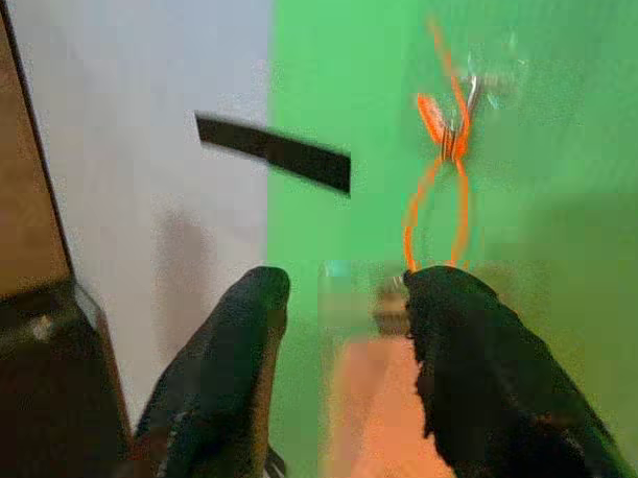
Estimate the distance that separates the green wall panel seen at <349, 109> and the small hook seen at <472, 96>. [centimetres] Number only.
5.0

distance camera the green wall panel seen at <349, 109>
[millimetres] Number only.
159

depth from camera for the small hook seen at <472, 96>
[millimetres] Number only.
123

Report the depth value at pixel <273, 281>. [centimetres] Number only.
9.0

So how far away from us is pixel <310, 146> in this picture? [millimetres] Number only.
180

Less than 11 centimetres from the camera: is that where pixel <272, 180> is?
no

